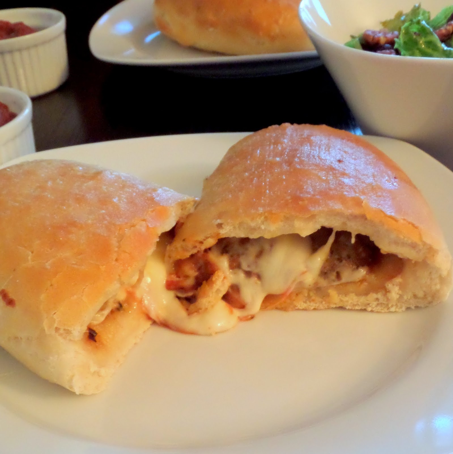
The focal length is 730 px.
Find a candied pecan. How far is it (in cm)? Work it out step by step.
Position in the image: (378, 38)
Endpoints: (362, 40), (399, 35)
Span in pixels = √((399 − 362)² + (40 − 35)²) = 37 px
Physical span ≈ 2.6 cm
Distance from the camera = focal length × physical span ÷ span in pixels = 730 × 2.6 ÷ 37 = 51.3 cm
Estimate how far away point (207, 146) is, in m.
0.52
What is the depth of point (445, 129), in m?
0.48
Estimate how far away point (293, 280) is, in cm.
42.6
